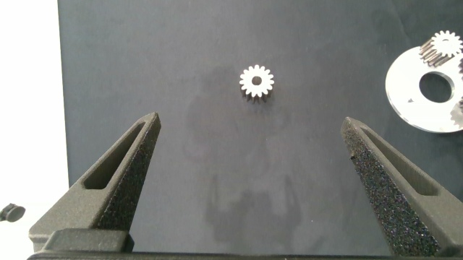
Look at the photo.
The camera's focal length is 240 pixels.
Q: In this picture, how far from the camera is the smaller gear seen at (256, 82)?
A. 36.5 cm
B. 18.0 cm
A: A
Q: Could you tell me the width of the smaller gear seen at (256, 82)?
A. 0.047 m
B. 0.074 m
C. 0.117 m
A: A
